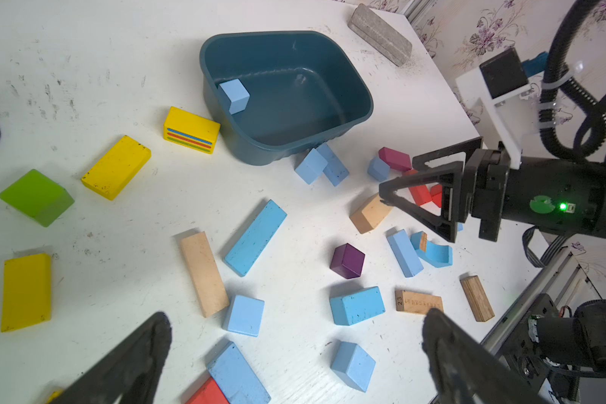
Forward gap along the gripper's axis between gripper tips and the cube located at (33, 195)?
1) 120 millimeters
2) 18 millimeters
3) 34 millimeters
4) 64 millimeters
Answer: 1
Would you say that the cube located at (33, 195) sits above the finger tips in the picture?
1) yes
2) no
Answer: 1
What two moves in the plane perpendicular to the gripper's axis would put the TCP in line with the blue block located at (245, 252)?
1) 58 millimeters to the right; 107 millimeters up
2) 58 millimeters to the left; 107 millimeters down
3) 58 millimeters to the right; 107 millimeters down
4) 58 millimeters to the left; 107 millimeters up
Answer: 2
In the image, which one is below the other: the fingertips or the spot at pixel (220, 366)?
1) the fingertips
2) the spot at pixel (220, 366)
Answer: 2
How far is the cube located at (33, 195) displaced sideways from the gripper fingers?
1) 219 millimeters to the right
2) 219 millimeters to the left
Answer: 2
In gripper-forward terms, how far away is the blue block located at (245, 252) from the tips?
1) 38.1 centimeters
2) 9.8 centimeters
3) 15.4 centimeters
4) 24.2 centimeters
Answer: 3
